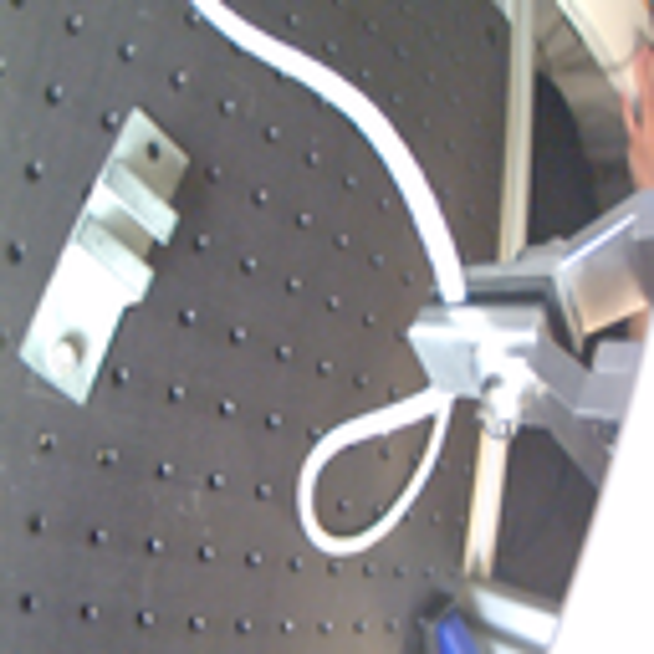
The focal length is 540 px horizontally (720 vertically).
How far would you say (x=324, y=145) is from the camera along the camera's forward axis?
0.267 meters

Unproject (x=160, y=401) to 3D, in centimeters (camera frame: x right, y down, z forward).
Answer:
(-6.7, 2.3, 21.4)

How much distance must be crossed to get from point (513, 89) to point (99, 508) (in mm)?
349

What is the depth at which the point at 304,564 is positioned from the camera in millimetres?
256

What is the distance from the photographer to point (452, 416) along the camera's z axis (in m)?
0.324

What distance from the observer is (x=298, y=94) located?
25.7cm

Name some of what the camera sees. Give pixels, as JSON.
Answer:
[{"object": "cable", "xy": [385, 155]}]

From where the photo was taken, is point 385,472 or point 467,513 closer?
point 385,472

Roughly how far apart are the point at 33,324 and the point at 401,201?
0.199m

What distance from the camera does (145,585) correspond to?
0.207m

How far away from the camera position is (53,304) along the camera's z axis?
0.604 ft

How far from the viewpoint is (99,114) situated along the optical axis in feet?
0.650

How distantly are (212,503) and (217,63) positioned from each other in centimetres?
14.8

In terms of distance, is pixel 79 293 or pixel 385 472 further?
pixel 385 472

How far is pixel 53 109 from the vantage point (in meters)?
0.187

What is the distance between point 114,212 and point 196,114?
0.052m

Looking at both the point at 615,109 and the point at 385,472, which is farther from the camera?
the point at 615,109

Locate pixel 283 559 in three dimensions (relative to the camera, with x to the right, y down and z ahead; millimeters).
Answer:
(-19, 84, 248)
